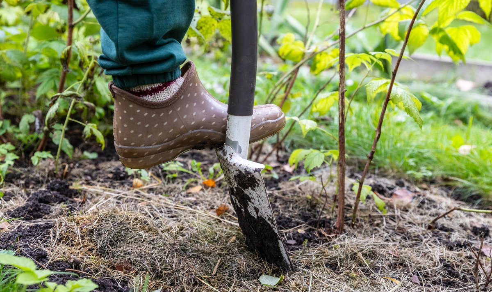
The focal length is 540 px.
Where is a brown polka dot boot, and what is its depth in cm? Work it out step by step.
Pixel: (178, 123)
Edges: (113, 129), (283, 114)
Span in the image = √((283 - 113)² + (129 - 114)²) = 171 px
True span ≈ 27.6 cm
Depth = focal length · true span / span in the image = 540 · 27.6 / 171 = 87.2 cm
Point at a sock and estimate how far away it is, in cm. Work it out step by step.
Pixel: (158, 90)
Edges: (128, 90), (180, 86)
Span in the image = √((180 - 128)² + (90 - 86)²) = 52 px
True span ≈ 8.2 cm
Depth = focal length · true span / span in the image = 540 · 8.2 / 52 = 85.2 cm
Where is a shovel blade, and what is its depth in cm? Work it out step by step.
Pixel: (253, 208)
Edges: (226, 144), (284, 270)
Span in the image = √((284 - 226)² + (270 - 144)²) = 139 px
True span ≈ 22.5 cm
Depth = focal length · true span / span in the image = 540 · 22.5 / 139 = 87.4 cm
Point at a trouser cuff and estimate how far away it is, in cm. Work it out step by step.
Pixel: (144, 79)
Edges: (113, 81), (180, 74)
Span in the image = √((180 - 113)² + (81 - 74)²) = 67 px
True span ≈ 10.5 cm
Depth = focal length · true span / span in the image = 540 · 10.5 / 67 = 84.6 cm
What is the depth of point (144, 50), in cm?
79.8
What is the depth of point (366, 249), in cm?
96.7
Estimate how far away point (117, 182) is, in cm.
116.5
